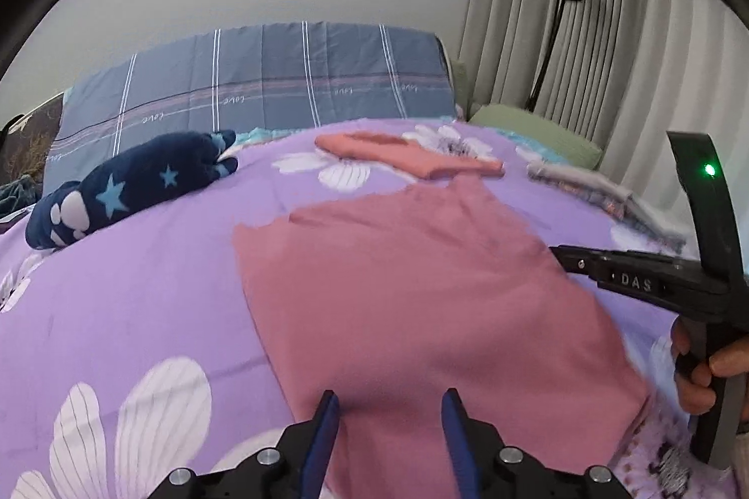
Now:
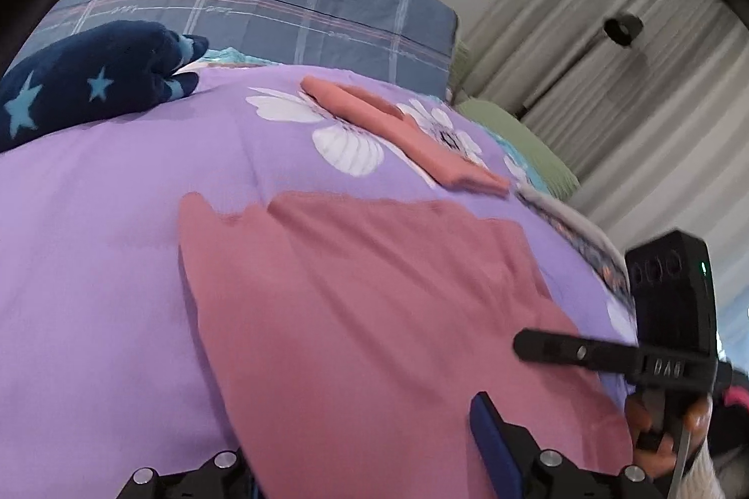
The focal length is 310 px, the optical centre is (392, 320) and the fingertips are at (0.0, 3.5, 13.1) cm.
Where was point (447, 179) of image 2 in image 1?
[424, 173]
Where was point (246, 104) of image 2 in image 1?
[272, 168]
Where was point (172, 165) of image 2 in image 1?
[232, 211]
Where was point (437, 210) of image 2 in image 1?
[406, 192]
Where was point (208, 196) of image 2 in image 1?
[250, 222]
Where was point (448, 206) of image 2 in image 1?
[416, 188]
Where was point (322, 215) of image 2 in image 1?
[323, 213]
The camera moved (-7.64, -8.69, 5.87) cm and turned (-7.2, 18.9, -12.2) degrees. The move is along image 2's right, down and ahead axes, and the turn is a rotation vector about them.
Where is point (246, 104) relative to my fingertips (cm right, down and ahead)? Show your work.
Same point in image 1: (272, 168)
Lens distortion: too large to triangulate
Estimated depth ≈ 18.7 cm
Right of the camera ≈ -12.0 cm
Down from the camera ≈ -17.7 cm
Offset = (right, down, depth) - fingertips = (-12.0, -17.7, 18.7) - (0.0, 3.5, 13.1) = (-12.0, -21.2, 5.6) cm
Between the fingers? no
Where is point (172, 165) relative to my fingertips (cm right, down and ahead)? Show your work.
Same point in image 1: (232, 211)
Lens distortion: significant, but it mostly cancels in the depth
Without the rotation = (232, 211) rotated by (7.2, -18.9, 12.2) degrees = (95, 70)
Parallax in y = 70 - 165 = -95 px
Pixels from centre = 70 - 320 = -250 px
Depth = (focal length × move down - pixels from centre × move ahead) / parallax = (310 × (-8.69) - (-250) × 5.87) / (-95) = (-2693.9 - (-1467.5)) / (-95) = -1226.4 / (-95) = 12.9 cm
Right of the camera ≈ -12.8 cm
Down from the camera ≈ -9.0 cm
Offset = (right, down, depth) - fingertips = (-12.8, -9.0, 12.9) - (0.0, 3.5, 13.1) = (-12.8, -12.5, -0.2) cm
Between the fingers? no
